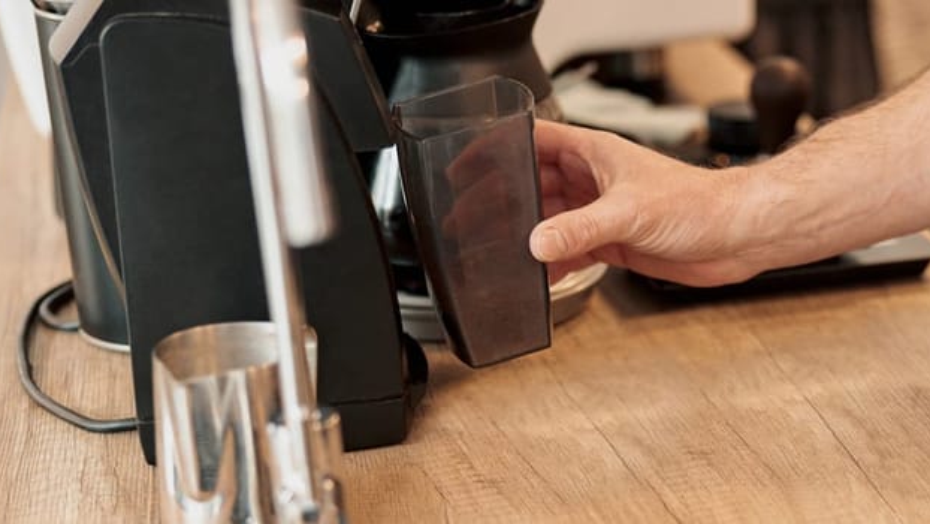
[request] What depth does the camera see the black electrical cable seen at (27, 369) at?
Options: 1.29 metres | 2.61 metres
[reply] 1.29 metres
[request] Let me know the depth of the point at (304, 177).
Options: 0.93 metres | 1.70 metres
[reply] 0.93 metres
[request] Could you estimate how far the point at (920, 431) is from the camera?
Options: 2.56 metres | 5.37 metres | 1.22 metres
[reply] 1.22 metres
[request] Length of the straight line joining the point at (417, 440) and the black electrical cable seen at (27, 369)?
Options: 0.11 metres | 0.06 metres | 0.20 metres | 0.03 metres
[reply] 0.20 metres
